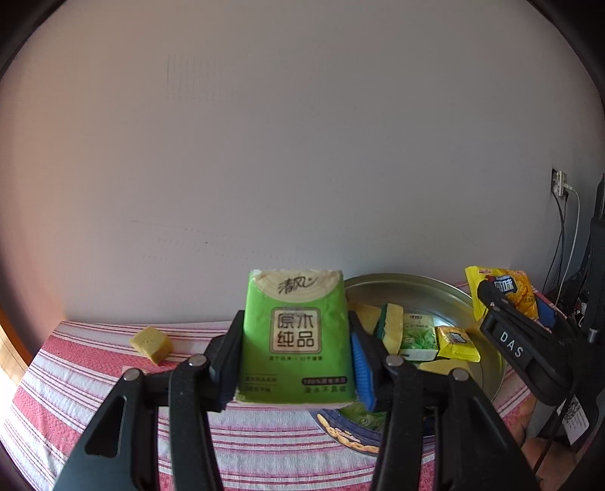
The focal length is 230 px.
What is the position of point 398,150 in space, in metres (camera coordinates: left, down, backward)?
(-0.150, -0.155, -0.288)

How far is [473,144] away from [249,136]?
0.37m

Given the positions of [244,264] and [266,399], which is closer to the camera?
[266,399]

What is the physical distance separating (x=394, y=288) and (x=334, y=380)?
12.10 inches

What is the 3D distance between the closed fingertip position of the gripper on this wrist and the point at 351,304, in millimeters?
230

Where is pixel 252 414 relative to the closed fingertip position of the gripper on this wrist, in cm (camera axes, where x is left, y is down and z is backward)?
(4.9, 14.5, -8.5)

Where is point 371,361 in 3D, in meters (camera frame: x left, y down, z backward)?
(-0.028, 0.038, -0.075)

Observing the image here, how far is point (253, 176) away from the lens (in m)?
0.29

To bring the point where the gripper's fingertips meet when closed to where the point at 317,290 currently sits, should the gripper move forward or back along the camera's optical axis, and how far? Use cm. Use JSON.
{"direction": "back", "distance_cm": 2.7}

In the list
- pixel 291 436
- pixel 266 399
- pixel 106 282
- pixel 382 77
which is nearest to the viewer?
pixel 266 399

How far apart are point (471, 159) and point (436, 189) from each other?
0.334 feet

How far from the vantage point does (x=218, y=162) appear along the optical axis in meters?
0.28

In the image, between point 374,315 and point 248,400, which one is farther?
point 374,315

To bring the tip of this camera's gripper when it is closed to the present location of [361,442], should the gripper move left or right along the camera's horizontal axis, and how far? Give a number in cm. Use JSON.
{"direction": "right", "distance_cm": 5.8}

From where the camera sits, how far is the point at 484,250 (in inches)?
14.96

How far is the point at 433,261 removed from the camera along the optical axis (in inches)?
14.84

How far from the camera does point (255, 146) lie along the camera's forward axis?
276 millimetres

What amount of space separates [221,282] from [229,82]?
0.986 ft

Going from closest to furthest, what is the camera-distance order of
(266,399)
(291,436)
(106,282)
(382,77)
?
(266,399), (291,436), (382,77), (106,282)

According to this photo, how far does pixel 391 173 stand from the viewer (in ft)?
1.00

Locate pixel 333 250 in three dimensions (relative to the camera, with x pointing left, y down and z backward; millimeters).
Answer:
(-57, -10, -350)

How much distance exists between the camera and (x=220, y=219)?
0.32 metres

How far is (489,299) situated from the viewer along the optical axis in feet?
0.48

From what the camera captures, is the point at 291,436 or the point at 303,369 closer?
the point at 303,369

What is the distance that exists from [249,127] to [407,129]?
225 millimetres

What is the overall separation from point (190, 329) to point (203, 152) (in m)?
0.28

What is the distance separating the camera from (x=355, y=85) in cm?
24.2
